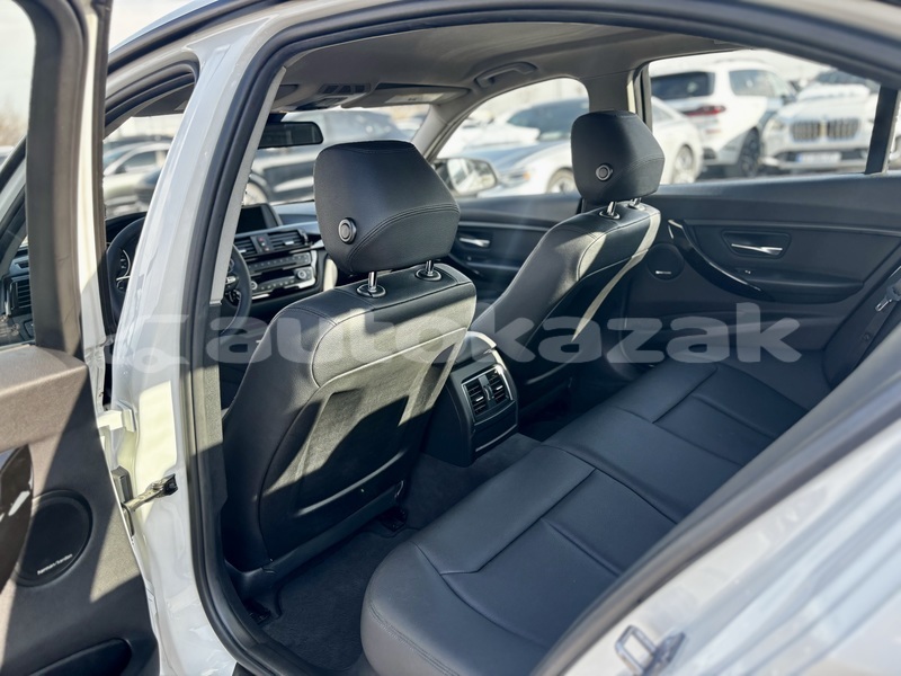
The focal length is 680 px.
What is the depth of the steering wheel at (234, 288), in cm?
177.4
